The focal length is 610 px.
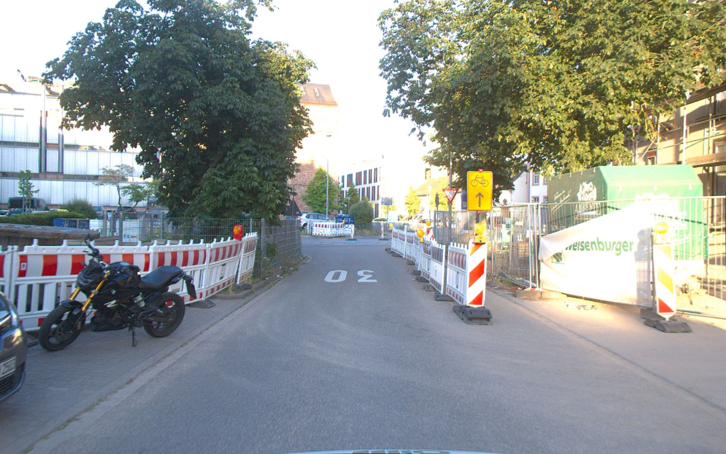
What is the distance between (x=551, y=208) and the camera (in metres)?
15.4

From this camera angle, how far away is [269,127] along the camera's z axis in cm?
1728

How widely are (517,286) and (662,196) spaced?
5177 mm

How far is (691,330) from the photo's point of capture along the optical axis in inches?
361

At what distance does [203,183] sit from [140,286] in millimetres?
9219

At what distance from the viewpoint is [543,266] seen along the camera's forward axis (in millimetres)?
13415

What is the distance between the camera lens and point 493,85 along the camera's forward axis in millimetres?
14611

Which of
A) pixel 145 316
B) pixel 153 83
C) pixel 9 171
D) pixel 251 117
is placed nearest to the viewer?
pixel 145 316

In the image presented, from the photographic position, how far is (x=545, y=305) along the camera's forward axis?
467 inches

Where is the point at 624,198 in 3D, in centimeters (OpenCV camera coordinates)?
(465, -42, 1109)

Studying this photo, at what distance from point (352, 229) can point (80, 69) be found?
32.8 metres

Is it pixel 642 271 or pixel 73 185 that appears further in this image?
pixel 73 185

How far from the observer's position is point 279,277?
16.8m

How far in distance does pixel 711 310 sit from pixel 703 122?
975 cm

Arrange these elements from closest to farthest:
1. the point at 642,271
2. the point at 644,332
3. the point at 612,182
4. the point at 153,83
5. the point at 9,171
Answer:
the point at 644,332 < the point at 642,271 < the point at 612,182 < the point at 153,83 < the point at 9,171

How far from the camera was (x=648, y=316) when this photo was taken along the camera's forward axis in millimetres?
10258

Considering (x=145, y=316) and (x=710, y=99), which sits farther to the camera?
(x=710, y=99)

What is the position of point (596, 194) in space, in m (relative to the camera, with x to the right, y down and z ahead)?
(4.64, -0.56, 12.46)

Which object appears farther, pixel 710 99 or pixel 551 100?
pixel 710 99

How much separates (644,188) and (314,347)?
7698 millimetres

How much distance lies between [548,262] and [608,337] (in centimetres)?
479

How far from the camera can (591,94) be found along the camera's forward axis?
1376cm

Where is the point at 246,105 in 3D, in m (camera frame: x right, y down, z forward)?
(-3.14, -2.86, 15.62)
